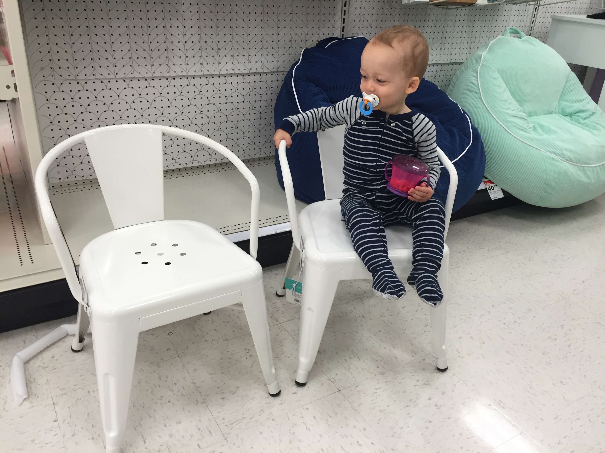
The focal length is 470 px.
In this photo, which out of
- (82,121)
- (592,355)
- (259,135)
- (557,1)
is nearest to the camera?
(592,355)

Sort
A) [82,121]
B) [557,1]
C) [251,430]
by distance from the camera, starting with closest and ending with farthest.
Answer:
[251,430] < [82,121] < [557,1]

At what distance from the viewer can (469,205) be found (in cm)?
239

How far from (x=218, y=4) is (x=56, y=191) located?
103 cm

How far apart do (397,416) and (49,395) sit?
0.94m

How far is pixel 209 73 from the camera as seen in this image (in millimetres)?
2082

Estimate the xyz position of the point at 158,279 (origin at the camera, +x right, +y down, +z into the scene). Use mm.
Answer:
(-327, 119, 1064)

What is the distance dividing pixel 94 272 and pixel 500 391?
45.2 inches

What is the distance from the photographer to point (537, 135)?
2.23 m

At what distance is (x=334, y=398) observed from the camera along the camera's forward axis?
131 centimetres

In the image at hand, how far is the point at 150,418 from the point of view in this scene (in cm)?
123

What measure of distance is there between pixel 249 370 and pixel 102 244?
1.82 ft

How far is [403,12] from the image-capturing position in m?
2.44

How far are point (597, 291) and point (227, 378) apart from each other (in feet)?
4.86

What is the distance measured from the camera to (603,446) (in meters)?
1.20

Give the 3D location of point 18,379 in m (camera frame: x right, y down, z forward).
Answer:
(-0.77, 0.42, 1.28)

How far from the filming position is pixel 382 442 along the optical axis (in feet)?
3.89

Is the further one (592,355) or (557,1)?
(557,1)

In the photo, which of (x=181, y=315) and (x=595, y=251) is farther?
(x=595, y=251)

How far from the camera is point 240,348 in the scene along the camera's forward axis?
1482 millimetres

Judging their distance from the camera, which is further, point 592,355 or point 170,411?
point 592,355

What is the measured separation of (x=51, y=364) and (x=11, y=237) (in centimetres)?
52

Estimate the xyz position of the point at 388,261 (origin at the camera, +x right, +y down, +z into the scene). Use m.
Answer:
(0.22, 0.09, 1.19)
